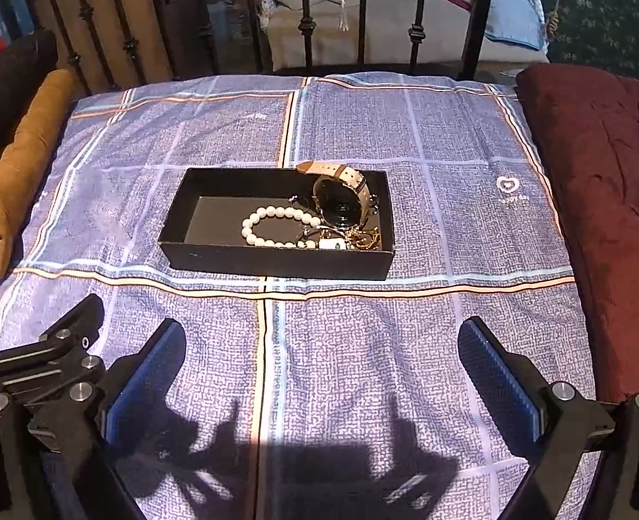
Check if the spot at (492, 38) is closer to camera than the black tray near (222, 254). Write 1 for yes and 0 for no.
0
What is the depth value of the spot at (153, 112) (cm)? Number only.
43.2
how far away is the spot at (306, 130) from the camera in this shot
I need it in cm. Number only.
40.2
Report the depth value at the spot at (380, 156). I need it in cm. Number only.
37.4
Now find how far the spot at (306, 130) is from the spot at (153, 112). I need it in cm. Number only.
24.4
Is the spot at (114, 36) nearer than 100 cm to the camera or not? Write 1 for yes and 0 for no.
1
